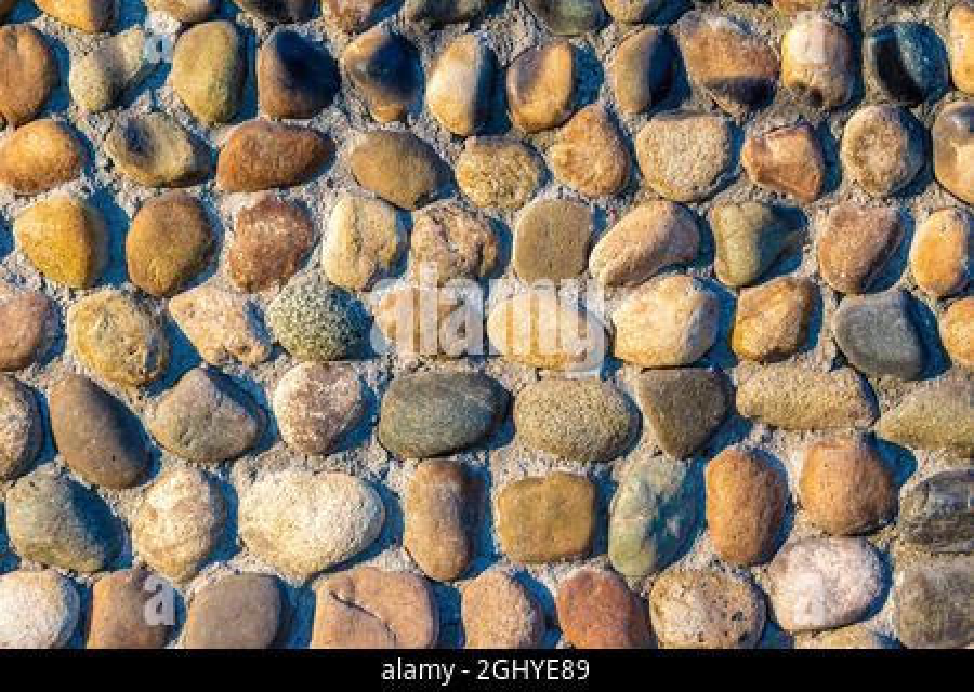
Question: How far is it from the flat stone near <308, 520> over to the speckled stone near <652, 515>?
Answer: 0.9ft

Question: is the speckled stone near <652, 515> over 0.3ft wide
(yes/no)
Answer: no

